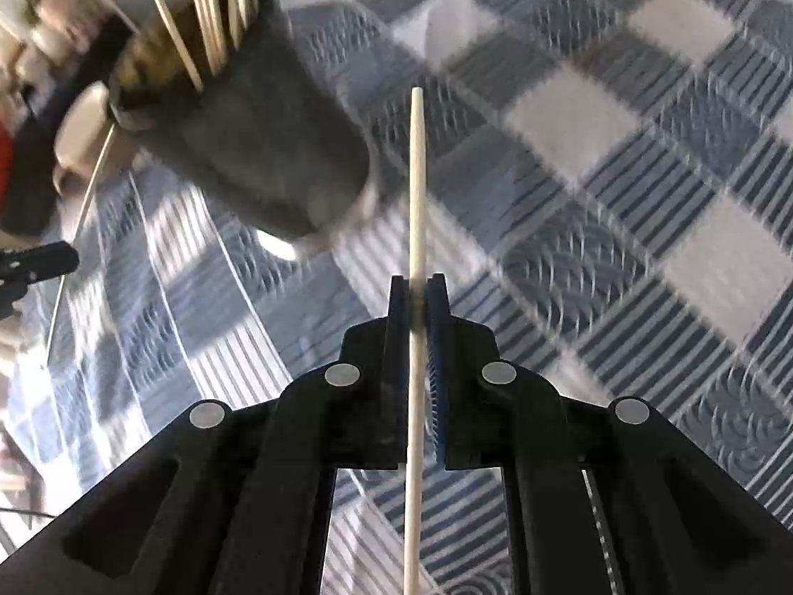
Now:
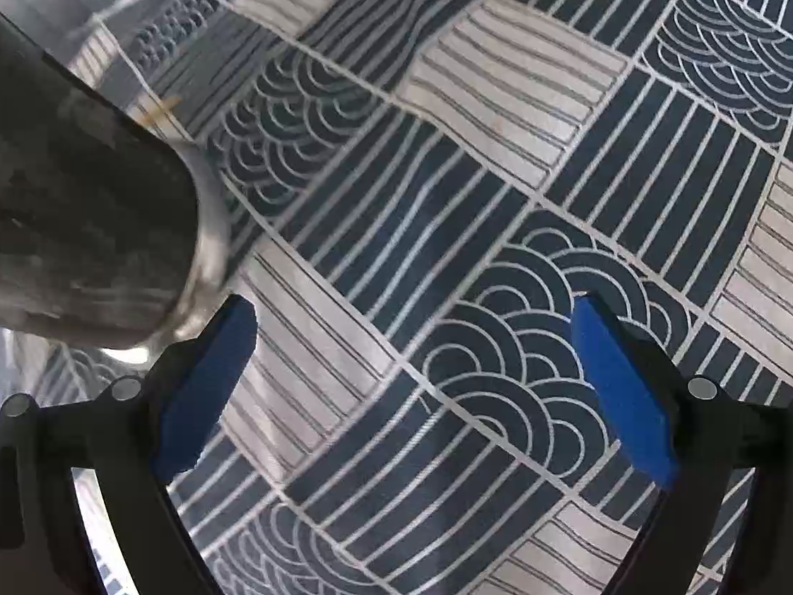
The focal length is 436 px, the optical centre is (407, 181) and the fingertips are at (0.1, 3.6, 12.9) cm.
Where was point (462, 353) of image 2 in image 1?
[519, 267]
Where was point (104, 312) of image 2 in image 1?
[310, 211]
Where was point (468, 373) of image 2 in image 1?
[521, 278]
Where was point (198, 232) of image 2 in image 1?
[367, 178]
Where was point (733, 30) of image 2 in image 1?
[716, 106]
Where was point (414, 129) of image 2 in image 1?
[508, 138]
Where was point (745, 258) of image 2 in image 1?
[688, 244]
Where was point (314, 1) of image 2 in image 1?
[451, 43]
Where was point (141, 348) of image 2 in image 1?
[292, 244]
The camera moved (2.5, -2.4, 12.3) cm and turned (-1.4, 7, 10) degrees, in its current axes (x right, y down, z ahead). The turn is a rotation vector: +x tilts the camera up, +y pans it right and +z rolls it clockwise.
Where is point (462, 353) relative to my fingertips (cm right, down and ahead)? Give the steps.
Match in image 1: (519, 267)
Lens distortion: too large to triangulate
Depth ≈ 13.7 cm
Right of the camera ≈ 1.8 cm
Down from the camera ≈ 5.7 cm
Offset = (right, down, depth) - fingertips = (1.8, 5.7, 13.7) - (0.1, 3.6, 12.9) = (1.7, 2.1, 0.8) cm
Between the fingers? no
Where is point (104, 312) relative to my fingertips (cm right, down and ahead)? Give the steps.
Match in image 1: (310, 211)
Lens distortion: too large to triangulate
Depth ≈ 12.6 cm
Right of the camera ≈ -11.1 cm
Down from the camera ≈ 4.8 cm
Offset = (right, down, depth) - fingertips = (-11.1, 4.8, 12.6) - (0.1, 3.6, 12.9) = (-11.2, 1.2, -0.3) cm
Between the fingers? no
